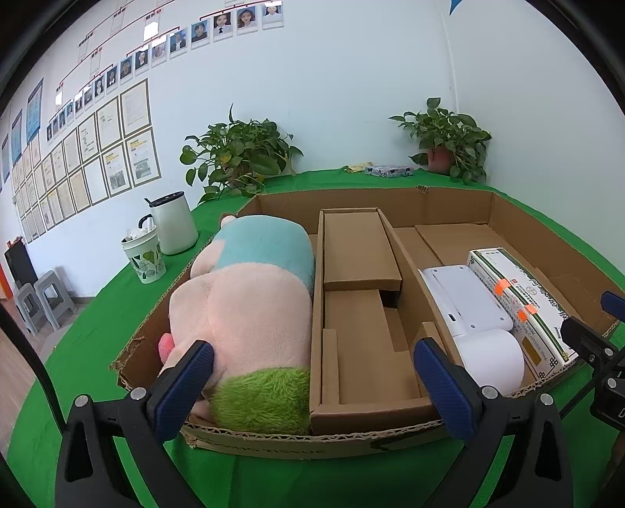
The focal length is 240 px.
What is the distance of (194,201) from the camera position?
1214 millimetres

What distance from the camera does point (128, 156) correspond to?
103.0 cm

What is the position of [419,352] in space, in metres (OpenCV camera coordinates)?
(0.051, 0.040, 0.102)

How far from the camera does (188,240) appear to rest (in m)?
0.44

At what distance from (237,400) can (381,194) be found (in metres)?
0.37

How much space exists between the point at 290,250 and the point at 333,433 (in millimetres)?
124

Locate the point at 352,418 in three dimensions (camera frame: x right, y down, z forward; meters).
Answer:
(0.017, 0.063, 0.088)

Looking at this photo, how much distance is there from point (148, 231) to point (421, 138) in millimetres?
1054

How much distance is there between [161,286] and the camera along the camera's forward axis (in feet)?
1.09

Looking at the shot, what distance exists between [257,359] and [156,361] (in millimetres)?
85

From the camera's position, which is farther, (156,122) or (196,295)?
(156,122)

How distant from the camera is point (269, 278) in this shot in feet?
0.44

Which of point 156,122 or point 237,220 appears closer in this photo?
point 237,220

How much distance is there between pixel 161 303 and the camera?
150 millimetres

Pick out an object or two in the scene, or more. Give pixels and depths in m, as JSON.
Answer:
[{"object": "plush toy", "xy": [250, 308], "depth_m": 0.119}]

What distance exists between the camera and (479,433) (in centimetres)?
4.3

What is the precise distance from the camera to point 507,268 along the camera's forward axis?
0.633ft

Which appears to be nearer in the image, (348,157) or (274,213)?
(274,213)
